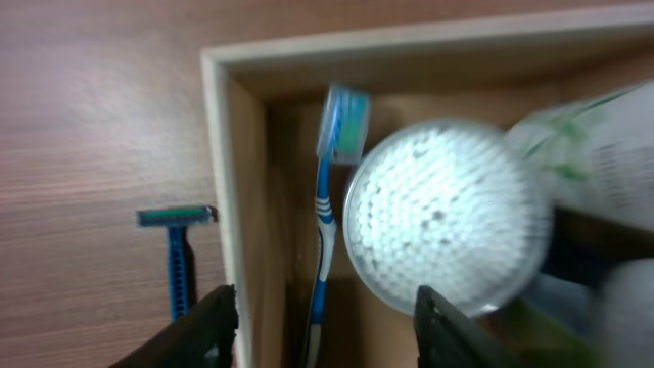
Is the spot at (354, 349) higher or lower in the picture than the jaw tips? lower
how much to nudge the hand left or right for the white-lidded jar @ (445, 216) right by 48 mm
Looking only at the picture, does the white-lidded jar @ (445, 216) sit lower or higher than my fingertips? higher
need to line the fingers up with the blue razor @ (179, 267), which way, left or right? left
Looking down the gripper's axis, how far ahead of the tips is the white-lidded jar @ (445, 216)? 44 mm
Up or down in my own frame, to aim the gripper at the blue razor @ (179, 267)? down
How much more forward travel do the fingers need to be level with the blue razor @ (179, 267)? 101 mm
